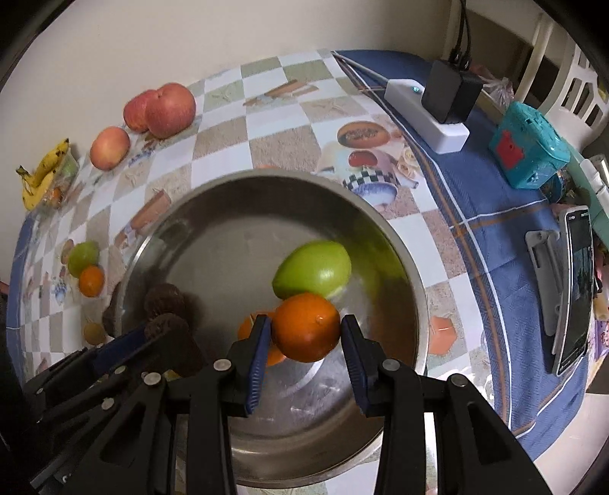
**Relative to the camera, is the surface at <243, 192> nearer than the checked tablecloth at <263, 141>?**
Yes.

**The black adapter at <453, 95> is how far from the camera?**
Looks like 14.2 centimeters.

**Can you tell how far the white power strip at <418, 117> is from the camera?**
The camera is 19.8 centimeters from the white power strip at <418, 117>.

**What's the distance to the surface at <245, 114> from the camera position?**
Somewhere near 24.1 centimeters.

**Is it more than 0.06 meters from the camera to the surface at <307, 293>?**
Yes.

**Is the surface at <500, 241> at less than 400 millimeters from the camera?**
Yes.

